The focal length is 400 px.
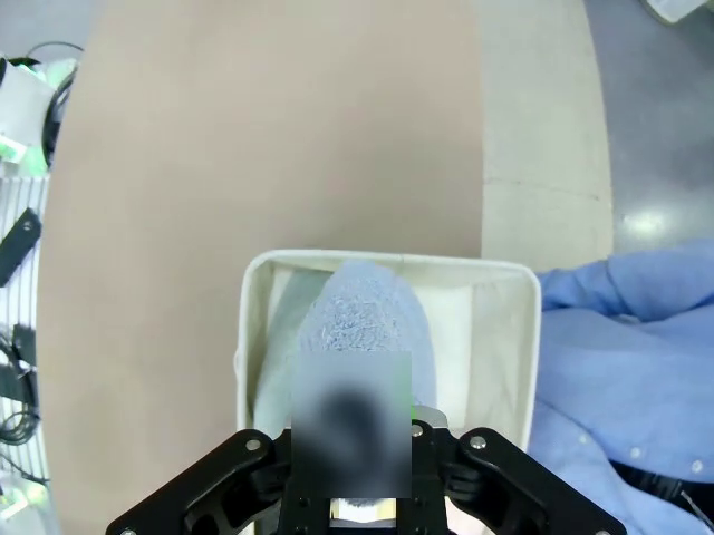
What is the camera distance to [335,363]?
0.094m

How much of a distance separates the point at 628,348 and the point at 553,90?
152.5 centimetres

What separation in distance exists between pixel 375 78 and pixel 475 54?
16.6 centimetres

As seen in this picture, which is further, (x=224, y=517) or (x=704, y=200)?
(x=704, y=200)

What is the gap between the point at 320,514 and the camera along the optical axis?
0.076 m

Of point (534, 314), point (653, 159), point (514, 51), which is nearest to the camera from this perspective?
point (534, 314)

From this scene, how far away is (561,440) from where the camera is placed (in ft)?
1.438

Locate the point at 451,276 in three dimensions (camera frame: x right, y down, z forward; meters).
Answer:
(0.099, 0.001, 0.423)

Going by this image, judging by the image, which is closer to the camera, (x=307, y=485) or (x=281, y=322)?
(x=307, y=485)

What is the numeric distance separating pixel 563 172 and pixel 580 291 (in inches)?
45.21

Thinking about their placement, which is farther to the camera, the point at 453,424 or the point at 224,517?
the point at 453,424

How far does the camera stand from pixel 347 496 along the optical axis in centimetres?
8.4

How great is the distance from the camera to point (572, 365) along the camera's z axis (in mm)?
460

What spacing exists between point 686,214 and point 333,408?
2362 millimetres

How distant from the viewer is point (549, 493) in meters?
0.075

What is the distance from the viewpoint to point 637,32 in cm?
163.1

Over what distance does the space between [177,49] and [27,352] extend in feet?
1.845

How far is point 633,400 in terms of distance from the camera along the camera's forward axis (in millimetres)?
357

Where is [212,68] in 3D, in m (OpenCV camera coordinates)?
(-0.194, -0.278, 0.469)

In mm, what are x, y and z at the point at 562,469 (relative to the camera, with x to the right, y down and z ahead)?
(261, 247, 429)

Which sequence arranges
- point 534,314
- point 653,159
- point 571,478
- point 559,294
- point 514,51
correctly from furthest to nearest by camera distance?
point 653,159 → point 514,51 → point 559,294 → point 571,478 → point 534,314

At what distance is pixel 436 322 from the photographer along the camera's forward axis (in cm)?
49.2

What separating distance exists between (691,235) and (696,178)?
36.2 cm
